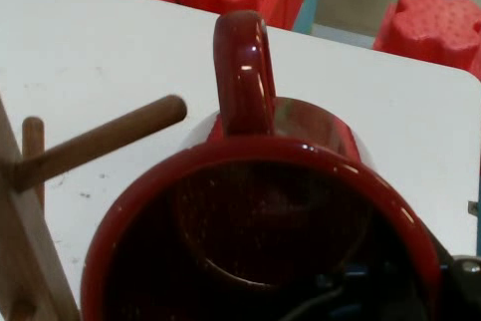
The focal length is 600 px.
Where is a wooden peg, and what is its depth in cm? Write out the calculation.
Pixel: (100, 141)
Edges: (13, 180), (183, 103)
Size in the image = √((183 - 13)² + (180 - 103)²) = 187 px
Physical size ≈ 6.5 cm
Distance from the camera = focal length · physical size / size in the image = 600 · 6.5 / 187 = 20.9 cm
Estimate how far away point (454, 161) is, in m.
0.577
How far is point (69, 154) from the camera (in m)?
0.206
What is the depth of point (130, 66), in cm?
62.2
